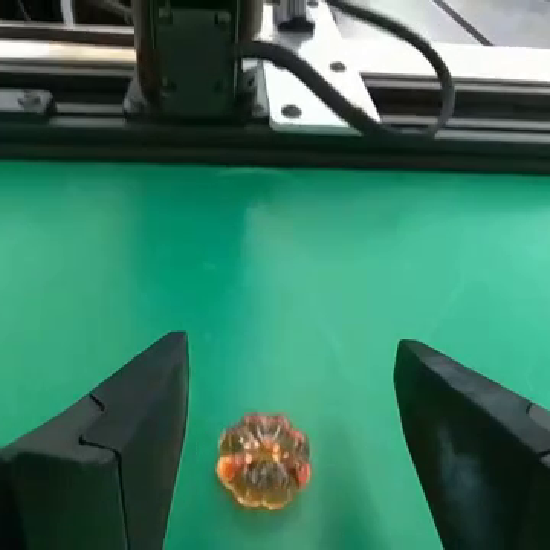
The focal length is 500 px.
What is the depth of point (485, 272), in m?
0.180
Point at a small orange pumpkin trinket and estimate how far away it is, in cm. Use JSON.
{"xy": [263, 460], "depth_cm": 11.8}
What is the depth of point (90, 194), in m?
0.201
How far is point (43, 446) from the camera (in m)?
0.062
